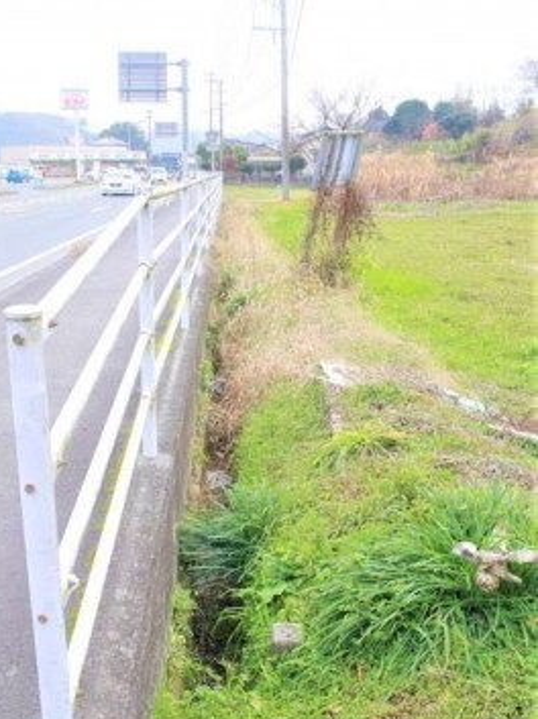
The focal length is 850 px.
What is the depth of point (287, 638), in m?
3.17
